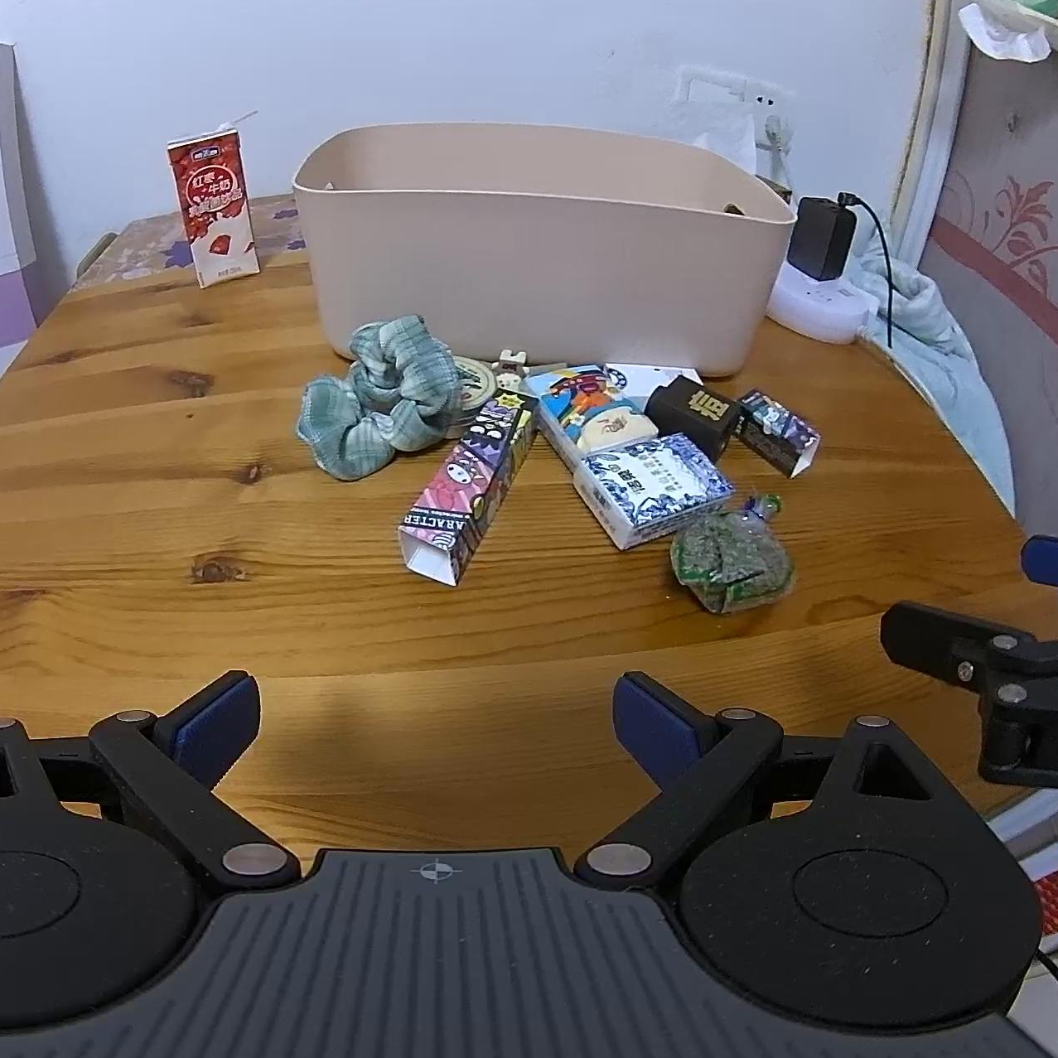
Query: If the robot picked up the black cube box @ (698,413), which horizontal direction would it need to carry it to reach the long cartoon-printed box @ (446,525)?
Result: left
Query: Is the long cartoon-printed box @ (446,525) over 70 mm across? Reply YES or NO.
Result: NO
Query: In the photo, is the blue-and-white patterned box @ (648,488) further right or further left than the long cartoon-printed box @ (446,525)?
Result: right
